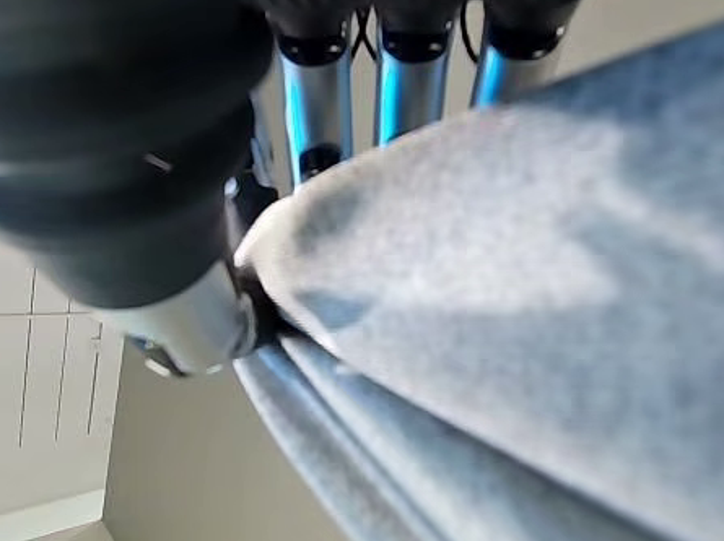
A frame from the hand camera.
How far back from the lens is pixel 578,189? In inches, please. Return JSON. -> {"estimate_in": 2.8}
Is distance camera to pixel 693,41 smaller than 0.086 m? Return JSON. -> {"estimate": true}
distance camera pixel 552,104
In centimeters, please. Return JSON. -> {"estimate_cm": 7.5}
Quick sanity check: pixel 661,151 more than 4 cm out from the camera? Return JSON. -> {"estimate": true}
